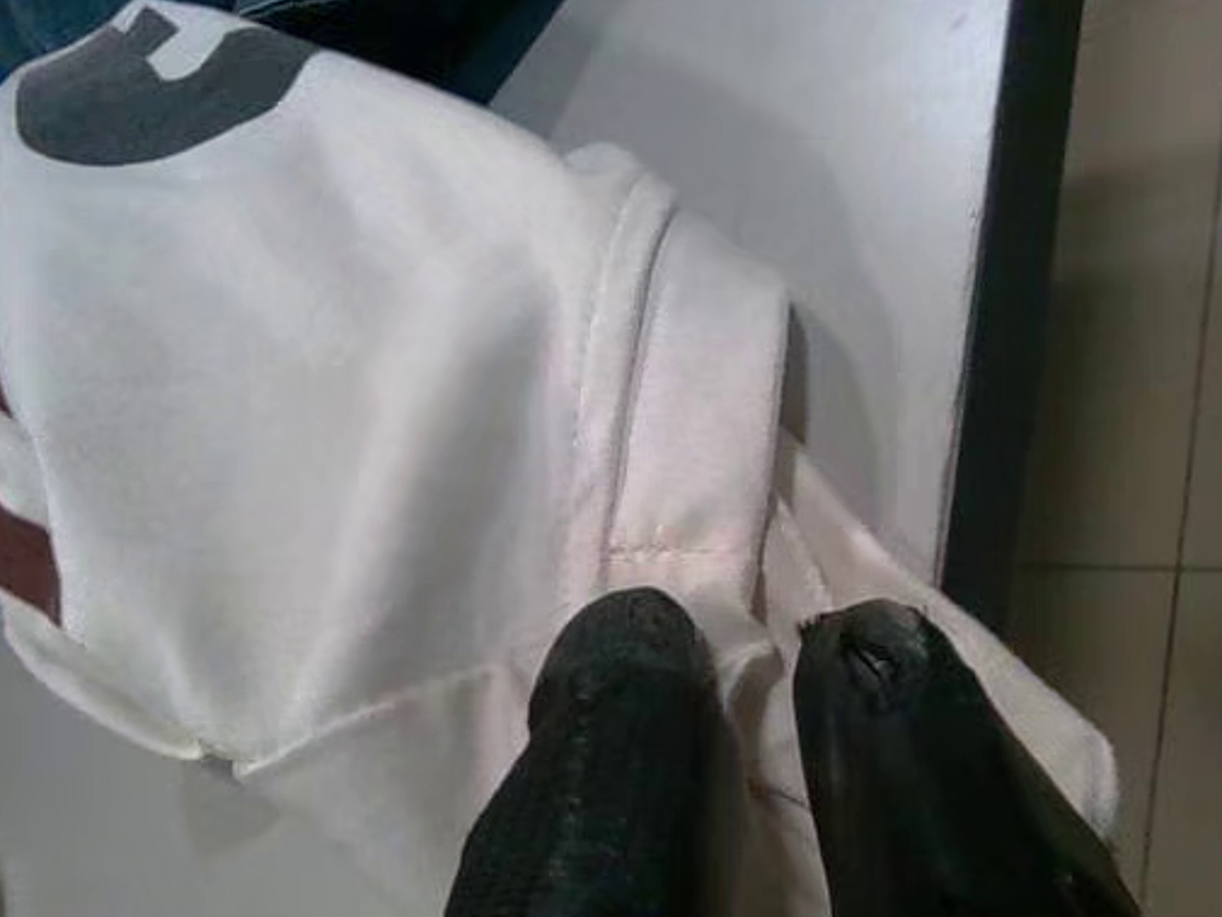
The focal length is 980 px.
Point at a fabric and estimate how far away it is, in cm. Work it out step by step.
Pixel: (335, 383)
Edges: (264, 792), (729, 247)
Size in pixels = √((729 − 264)² + (792 − 247)²) = 716 px
Actual size ≈ 9.1 cm
Depth = focal length × actual size / size in pixels = 980 × 9.1 / 716 = 12.5 cm
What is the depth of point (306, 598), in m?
0.123
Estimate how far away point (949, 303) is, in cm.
11.6
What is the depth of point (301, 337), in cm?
13.5
